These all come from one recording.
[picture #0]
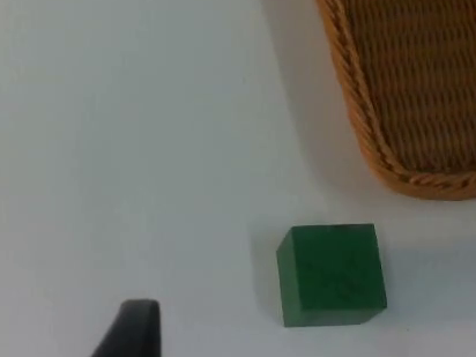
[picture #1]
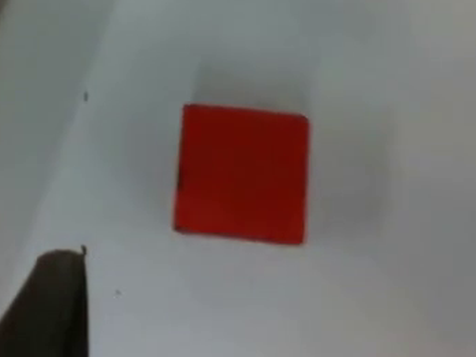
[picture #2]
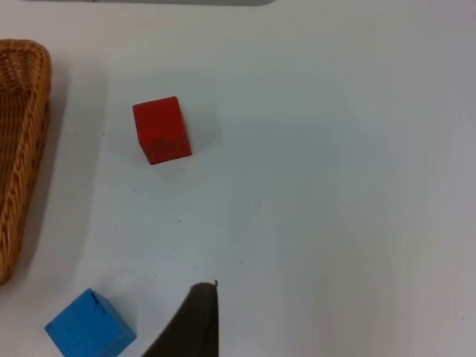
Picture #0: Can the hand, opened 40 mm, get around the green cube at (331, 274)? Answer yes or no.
No
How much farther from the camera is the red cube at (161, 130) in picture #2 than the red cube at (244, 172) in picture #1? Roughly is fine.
151 mm
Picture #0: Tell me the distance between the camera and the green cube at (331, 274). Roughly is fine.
Approx. 392 mm
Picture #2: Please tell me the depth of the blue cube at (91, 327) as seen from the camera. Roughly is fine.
Approx. 384 mm
